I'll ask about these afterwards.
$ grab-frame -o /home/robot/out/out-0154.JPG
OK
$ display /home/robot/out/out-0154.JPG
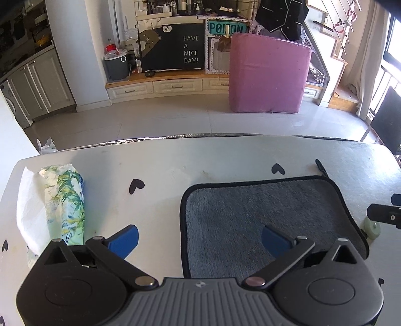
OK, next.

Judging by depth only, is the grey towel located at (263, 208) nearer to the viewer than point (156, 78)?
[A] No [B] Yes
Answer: [B] Yes
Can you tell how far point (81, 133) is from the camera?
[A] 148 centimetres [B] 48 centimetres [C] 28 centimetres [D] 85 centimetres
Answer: [A] 148 centimetres
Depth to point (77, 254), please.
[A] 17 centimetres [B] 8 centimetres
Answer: [B] 8 centimetres
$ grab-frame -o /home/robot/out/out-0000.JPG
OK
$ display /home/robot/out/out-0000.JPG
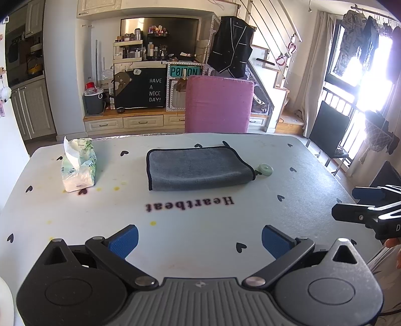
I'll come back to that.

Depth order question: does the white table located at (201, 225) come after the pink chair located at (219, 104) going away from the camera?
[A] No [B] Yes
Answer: [A] No
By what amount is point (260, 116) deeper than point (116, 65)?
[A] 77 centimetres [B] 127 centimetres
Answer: [A] 77 centimetres
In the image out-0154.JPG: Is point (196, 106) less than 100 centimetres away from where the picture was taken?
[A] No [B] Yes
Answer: [A] No
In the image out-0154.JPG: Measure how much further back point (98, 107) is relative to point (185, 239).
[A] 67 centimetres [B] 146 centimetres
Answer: [B] 146 centimetres
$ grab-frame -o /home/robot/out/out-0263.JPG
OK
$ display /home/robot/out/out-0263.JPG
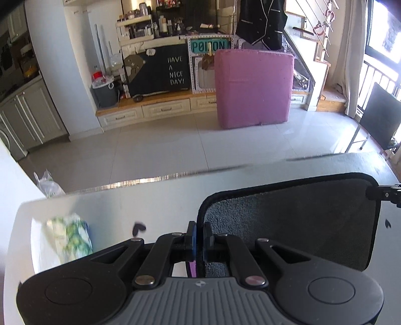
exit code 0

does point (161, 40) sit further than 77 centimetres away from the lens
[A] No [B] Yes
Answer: [B] Yes
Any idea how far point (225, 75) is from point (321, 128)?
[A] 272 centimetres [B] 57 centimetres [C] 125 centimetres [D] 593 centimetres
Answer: [C] 125 centimetres
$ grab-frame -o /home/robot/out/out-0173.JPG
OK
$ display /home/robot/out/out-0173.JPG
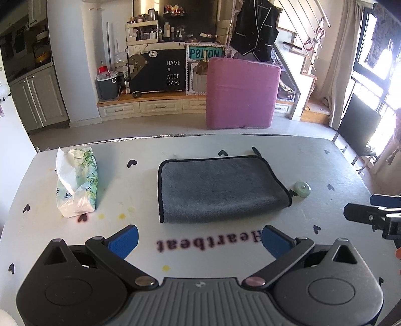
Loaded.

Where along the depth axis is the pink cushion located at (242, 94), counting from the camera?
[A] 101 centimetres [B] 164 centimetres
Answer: [B] 164 centimetres
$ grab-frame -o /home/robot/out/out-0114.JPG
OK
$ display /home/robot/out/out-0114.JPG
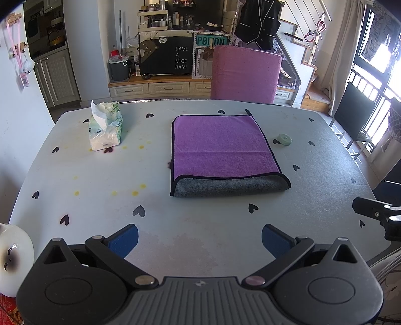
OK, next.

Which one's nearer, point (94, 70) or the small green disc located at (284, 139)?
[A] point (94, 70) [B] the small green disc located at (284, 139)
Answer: [B] the small green disc located at (284, 139)
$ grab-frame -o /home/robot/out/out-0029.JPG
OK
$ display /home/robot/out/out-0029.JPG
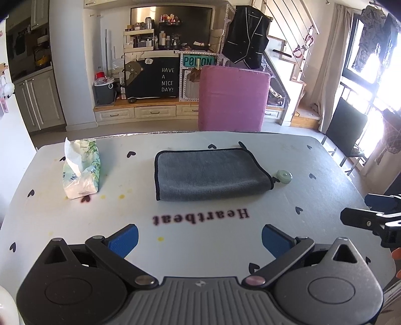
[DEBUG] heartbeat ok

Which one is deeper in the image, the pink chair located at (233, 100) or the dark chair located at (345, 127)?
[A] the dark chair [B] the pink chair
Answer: [B] the pink chair
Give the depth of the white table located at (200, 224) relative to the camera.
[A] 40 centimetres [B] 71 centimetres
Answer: [A] 40 centimetres
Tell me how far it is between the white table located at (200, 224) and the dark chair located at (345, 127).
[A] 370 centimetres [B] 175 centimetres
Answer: [B] 175 centimetres
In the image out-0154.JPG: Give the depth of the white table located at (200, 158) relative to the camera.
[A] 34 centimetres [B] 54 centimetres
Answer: [A] 34 centimetres
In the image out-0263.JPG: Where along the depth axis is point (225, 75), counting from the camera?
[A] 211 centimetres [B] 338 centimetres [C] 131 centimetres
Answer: [C] 131 centimetres
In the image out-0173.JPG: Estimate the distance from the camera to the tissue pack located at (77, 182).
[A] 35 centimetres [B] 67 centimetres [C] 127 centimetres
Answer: [A] 35 centimetres
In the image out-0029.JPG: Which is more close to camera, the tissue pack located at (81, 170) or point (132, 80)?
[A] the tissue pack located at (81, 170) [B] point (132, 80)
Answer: [A] the tissue pack located at (81, 170)
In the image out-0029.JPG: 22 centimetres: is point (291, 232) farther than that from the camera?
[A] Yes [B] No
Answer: [A] Yes
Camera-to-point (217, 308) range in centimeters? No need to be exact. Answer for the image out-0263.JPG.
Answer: 5 centimetres
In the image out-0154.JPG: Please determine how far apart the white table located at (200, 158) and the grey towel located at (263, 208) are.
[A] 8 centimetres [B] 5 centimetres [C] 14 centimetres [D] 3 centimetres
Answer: [C] 14 centimetres
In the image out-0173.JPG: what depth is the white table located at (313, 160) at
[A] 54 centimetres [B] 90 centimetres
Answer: [A] 54 centimetres
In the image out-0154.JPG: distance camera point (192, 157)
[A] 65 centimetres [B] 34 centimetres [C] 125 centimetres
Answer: [B] 34 centimetres
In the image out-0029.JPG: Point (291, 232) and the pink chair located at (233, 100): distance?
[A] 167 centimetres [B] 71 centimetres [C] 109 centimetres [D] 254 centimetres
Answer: [A] 167 centimetres
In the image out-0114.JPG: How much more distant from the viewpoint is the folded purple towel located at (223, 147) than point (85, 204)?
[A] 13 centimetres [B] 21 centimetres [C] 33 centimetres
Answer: [A] 13 centimetres
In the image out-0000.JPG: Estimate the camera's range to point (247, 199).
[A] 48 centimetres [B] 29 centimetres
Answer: [A] 48 centimetres
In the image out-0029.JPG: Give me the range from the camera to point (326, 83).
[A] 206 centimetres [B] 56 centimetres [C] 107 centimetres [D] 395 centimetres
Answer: [A] 206 centimetres
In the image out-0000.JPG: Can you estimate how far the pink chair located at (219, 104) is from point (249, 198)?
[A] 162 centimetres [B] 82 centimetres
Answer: [A] 162 centimetres
